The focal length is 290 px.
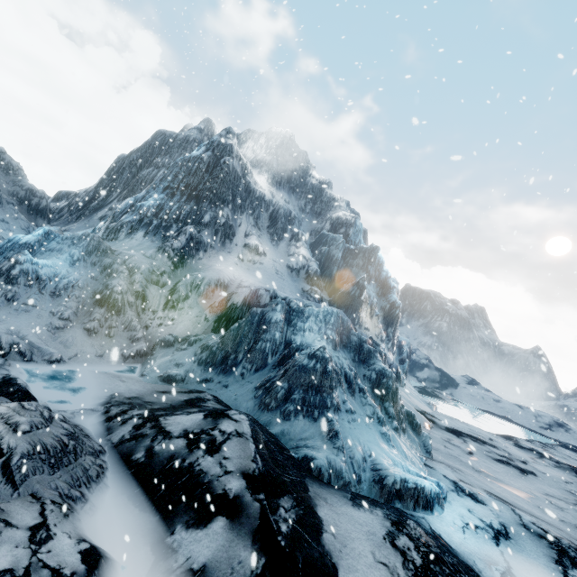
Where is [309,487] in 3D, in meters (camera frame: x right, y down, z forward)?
(0.51, 4.82, 6.99)

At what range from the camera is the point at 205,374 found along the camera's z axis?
478 inches

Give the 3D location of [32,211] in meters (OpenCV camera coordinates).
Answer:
(-25.99, -7.81, 29.23)

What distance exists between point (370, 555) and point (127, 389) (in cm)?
821

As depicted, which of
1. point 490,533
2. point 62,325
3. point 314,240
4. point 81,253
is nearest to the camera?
point 490,533

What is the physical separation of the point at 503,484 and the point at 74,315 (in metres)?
20.2

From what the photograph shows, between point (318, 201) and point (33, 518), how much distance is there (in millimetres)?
39535

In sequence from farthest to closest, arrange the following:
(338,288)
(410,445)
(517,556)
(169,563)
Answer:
(338,288), (410,445), (517,556), (169,563)

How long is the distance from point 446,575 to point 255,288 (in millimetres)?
12137

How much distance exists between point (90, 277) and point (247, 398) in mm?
9344

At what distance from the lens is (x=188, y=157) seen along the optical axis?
86.0 feet

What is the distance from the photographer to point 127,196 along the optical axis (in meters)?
32.6

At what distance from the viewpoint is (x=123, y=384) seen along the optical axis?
32.6 feet

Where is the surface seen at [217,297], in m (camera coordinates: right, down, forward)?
(-4.20, 0.56, 17.14)

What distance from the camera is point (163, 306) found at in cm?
1477

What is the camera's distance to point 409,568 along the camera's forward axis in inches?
213

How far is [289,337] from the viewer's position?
1372 cm

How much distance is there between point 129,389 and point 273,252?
2012cm

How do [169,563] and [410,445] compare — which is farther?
[410,445]

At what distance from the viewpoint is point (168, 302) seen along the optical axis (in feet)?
48.8

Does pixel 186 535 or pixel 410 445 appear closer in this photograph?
pixel 186 535

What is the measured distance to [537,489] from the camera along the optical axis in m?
14.2
